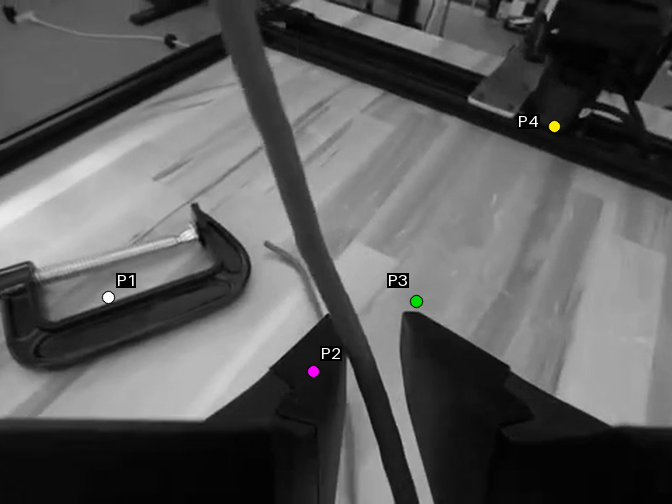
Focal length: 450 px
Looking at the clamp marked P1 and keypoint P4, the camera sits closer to the clamp marked P1.
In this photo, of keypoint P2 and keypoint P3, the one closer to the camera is keypoint P2.
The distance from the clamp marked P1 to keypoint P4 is 0.43 meters.
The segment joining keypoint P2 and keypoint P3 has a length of 0.25 meters.
